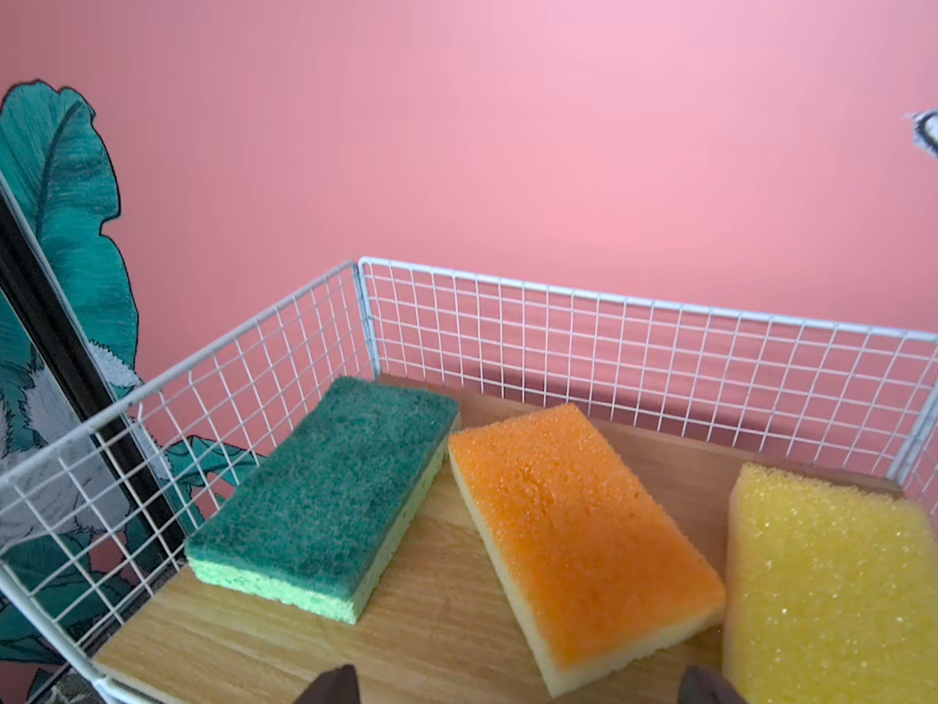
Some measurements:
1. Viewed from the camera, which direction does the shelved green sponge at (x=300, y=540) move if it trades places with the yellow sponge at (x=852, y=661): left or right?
right
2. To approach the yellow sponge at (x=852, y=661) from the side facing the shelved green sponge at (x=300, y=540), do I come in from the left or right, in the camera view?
left
